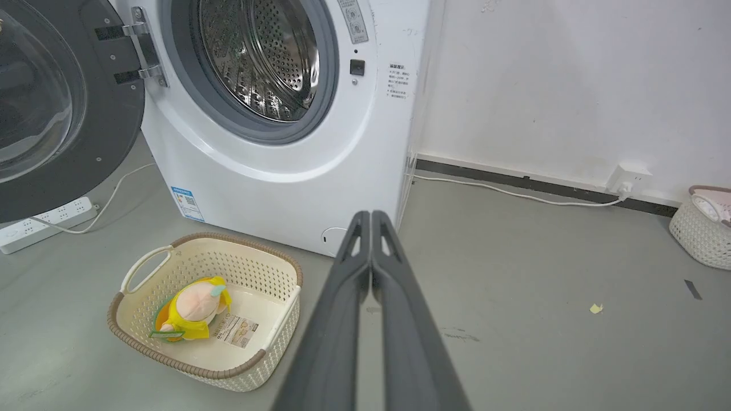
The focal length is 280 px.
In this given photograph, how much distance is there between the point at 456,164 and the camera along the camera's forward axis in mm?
1023

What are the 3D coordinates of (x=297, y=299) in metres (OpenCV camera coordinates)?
(-0.117, 0.172, 0.495)

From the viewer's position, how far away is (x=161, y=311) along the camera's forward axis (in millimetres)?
531

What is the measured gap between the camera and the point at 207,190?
2.253ft

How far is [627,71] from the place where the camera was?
71.8cm

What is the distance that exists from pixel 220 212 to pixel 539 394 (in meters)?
0.809

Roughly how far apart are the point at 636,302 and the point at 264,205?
3.067 feet

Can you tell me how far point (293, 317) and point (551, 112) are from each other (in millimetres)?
911

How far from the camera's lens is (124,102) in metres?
0.503

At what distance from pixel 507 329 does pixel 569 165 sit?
2.046ft

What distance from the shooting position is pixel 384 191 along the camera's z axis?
1.740ft

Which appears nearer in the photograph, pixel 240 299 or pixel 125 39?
pixel 125 39

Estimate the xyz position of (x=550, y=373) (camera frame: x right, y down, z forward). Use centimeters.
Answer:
(37.1, 34.0, 53.7)

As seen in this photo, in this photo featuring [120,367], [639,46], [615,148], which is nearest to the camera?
[120,367]

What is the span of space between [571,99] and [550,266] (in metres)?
0.491

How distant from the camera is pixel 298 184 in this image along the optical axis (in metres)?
0.583

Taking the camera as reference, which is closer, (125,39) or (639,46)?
(125,39)

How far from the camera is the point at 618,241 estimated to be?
0.819 m

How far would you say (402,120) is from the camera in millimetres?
437

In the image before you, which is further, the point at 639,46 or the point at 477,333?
the point at 639,46

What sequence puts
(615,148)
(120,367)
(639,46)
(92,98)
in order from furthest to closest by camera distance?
(615,148), (639,46), (120,367), (92,98)

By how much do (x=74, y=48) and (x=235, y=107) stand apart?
262 millimetres

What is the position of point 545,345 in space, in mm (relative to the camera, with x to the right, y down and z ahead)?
(386, 304, 582)
